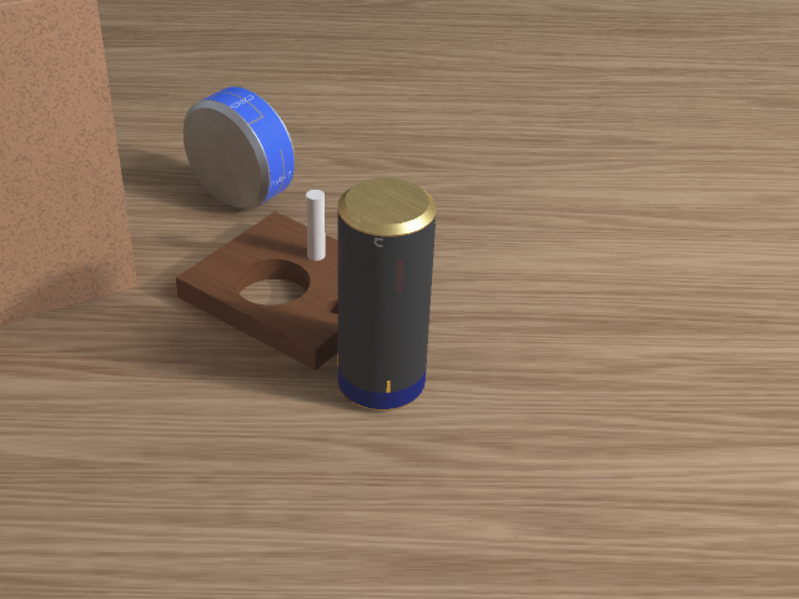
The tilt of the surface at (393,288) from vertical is 0 degrees.
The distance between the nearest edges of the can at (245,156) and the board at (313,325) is 1cm.
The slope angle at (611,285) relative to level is 0 degrees.
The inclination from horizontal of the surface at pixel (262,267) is 89 degrees.
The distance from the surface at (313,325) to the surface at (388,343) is 9cm.
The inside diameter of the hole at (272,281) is 5cm.
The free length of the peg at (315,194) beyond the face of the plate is 5cm.
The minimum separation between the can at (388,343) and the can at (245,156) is 16cm.
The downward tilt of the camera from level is 38 degrees.
